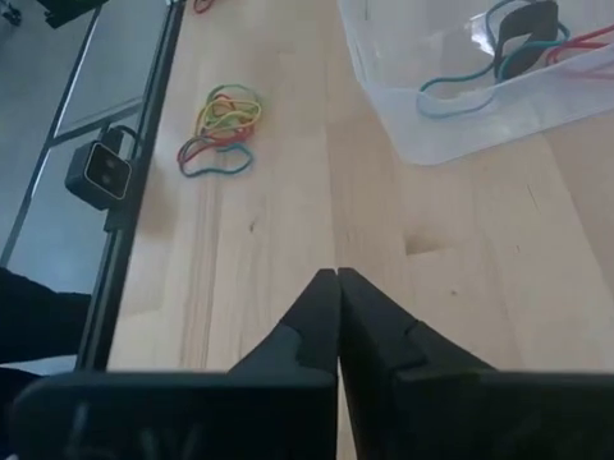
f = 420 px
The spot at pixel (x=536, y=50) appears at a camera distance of 277 millimeters.
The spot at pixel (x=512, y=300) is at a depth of 222 millimeters.
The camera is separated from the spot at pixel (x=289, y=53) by 399 millimeters.
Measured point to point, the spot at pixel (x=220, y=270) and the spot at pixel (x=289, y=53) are 226 millimeters apart.
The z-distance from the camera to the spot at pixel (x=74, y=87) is 2266 millimeters.
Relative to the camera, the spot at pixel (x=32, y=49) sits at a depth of 2772 millimeters.
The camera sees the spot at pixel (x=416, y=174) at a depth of 281 millimeters.
